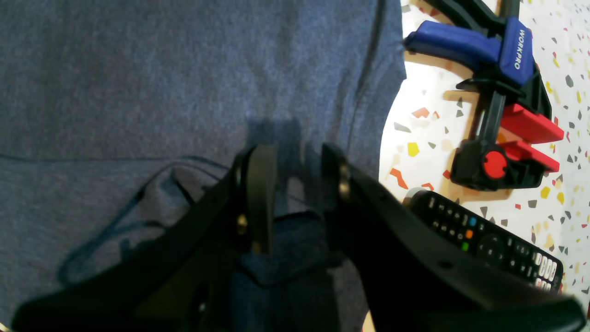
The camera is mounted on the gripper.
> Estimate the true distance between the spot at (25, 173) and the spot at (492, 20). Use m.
0.355 m
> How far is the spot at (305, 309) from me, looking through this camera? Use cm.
17.3 cm
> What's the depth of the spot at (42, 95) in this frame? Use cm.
14.5 cm
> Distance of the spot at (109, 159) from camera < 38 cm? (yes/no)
Yes
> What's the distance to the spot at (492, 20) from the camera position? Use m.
0.214 m
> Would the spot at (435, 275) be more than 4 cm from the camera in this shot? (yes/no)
Yes
